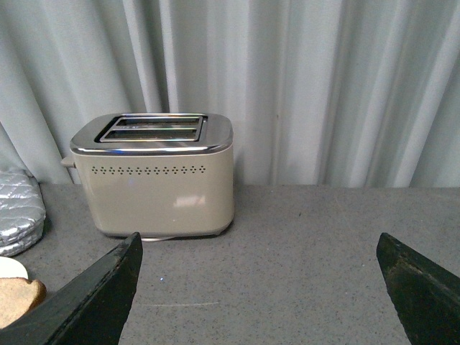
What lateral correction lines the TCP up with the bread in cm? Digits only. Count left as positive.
+28.6
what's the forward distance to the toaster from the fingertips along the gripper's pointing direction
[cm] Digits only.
29.1
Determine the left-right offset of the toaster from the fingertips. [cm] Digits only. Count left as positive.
+11.9
